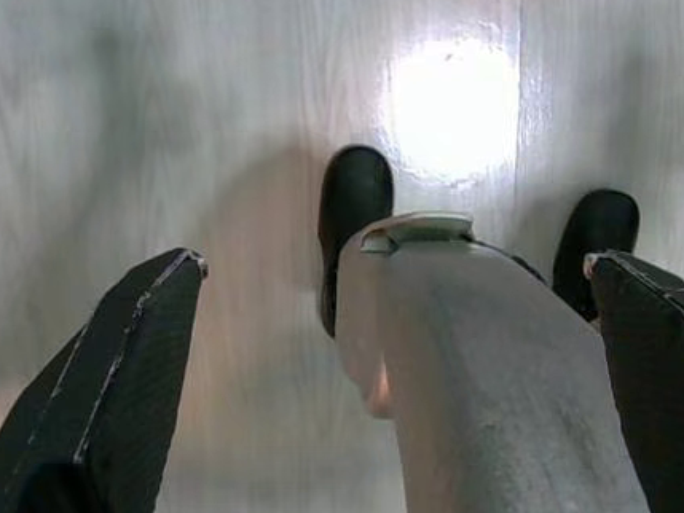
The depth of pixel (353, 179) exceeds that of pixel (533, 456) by 47.3 centimeters.
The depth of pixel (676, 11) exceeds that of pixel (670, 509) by 53.1 centimeters.
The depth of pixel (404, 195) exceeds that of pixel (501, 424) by 50.5 centimeters.
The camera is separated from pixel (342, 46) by 62.3 centimeters.
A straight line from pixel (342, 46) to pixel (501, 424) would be 53.6 centimeters long.
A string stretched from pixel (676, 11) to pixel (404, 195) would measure 32.3 centimeters.
